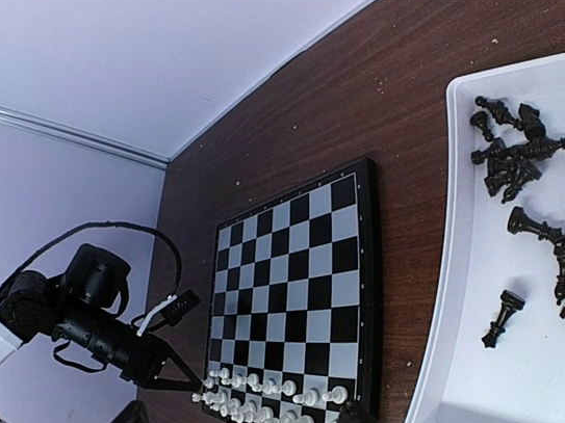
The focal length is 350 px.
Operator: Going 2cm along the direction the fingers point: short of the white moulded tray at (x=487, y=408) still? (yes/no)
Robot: yes
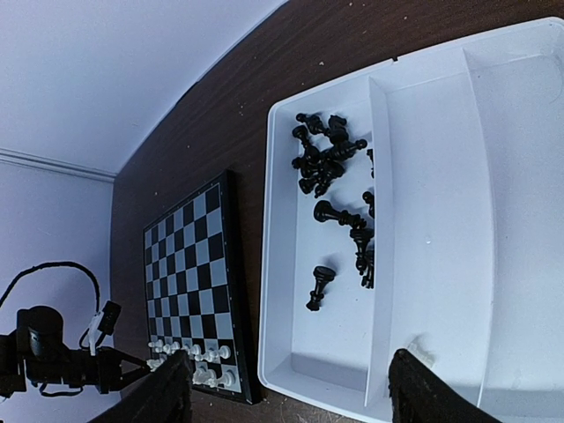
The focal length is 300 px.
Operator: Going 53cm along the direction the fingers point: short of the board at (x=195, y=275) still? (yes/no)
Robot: no
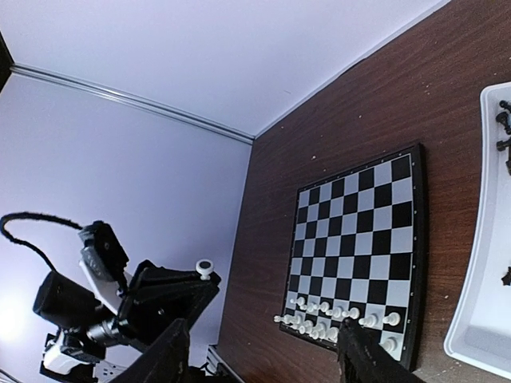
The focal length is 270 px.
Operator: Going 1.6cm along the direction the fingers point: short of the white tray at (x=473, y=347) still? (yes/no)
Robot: yes
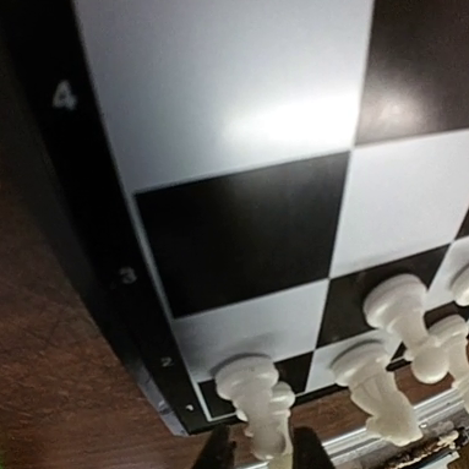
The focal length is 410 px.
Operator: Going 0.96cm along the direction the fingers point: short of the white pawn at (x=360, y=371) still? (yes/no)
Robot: yes
